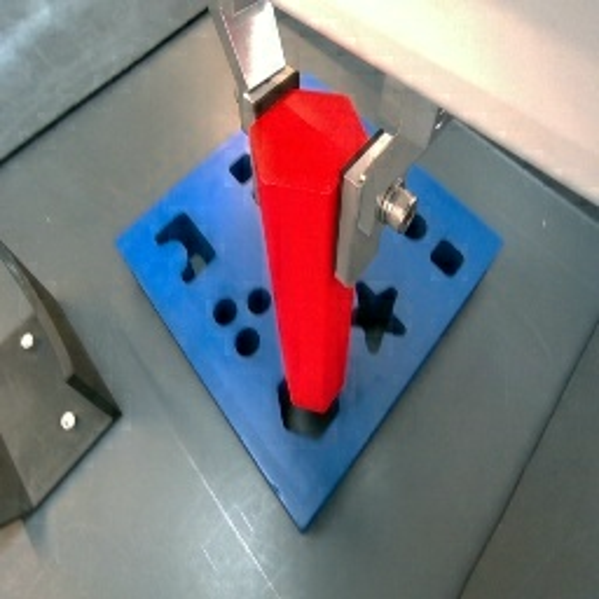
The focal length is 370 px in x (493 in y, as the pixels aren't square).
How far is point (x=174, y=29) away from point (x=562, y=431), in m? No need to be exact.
0.54
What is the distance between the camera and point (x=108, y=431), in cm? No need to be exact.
29
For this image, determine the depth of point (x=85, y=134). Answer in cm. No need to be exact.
42
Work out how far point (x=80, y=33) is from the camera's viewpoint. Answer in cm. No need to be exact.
43
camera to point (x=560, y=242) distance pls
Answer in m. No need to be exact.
0.35
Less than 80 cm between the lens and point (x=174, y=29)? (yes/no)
Yes
